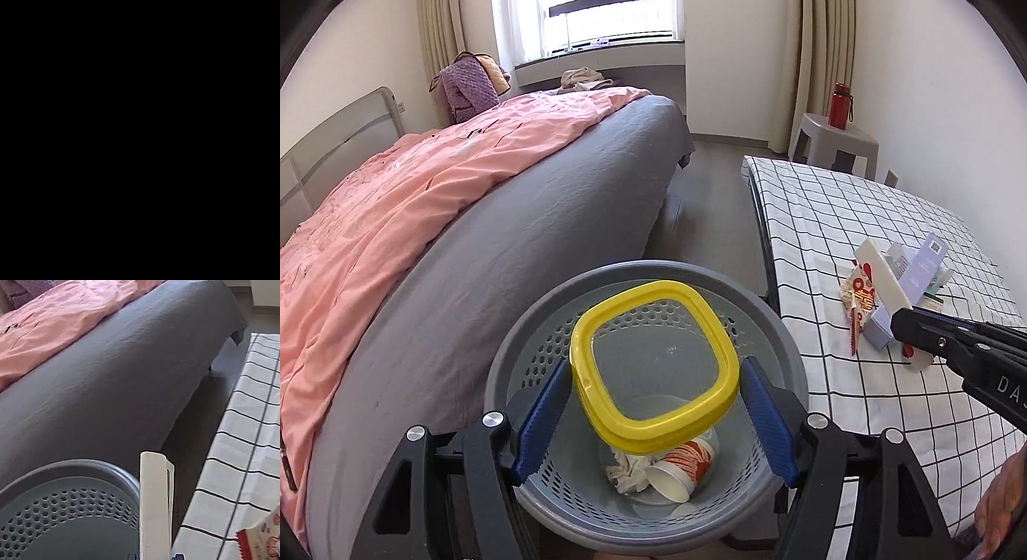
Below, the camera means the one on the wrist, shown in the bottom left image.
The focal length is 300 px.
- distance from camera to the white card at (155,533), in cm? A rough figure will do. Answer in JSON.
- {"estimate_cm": 12}
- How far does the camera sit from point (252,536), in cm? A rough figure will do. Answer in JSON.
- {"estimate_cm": 19}
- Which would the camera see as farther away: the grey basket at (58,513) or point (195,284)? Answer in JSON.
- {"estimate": "point (195,284)"}
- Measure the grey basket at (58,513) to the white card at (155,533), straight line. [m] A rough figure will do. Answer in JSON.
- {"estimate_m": 0.29}
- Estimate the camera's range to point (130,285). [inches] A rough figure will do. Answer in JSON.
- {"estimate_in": 33}
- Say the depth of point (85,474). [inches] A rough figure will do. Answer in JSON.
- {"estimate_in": 13}
